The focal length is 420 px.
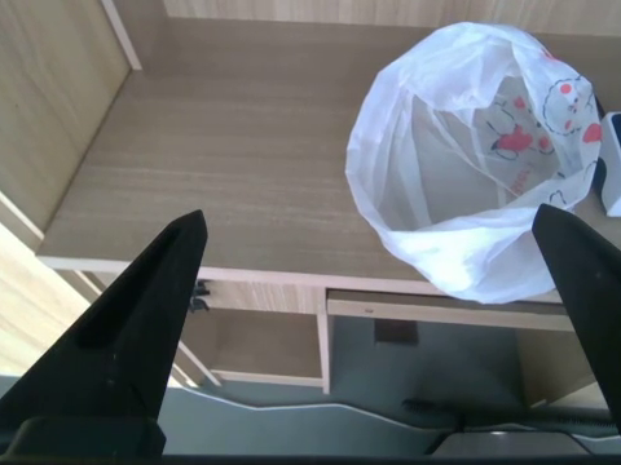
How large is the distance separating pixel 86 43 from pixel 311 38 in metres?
0.32

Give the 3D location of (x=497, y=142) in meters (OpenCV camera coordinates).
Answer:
(0.237, -0.114, 0.537)

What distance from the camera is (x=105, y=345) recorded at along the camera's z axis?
0.09m

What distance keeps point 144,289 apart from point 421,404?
1.04m

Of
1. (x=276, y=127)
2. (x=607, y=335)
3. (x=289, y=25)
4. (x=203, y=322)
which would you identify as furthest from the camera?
(x=203, y=322)

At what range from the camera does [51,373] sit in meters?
0.07

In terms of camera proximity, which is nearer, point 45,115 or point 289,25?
point 45,115

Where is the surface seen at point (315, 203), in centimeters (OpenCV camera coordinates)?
(0.5, -3.2, 49.2)

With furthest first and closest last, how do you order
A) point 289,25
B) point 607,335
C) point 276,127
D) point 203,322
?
point 203,322, point 289,25, point 276,127, point 607,335

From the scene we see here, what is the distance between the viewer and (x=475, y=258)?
15.30 inches

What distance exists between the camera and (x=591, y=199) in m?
0.49

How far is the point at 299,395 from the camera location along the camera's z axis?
3.364ft

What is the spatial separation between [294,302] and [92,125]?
1.117 feet

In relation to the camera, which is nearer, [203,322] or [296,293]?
[296,293]

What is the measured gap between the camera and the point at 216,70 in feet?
2.08

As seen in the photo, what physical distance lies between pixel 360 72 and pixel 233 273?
360 millimetres

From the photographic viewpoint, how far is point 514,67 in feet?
1.60

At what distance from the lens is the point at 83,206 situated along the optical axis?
49.7 centimetres

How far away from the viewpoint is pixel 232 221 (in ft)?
1.57

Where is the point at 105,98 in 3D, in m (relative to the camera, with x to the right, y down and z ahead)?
(-0.271, -0.176, 0.577)

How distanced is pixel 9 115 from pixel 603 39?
32.01 inches

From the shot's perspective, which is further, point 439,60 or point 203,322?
point 203,322

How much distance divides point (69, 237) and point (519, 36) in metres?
0.54
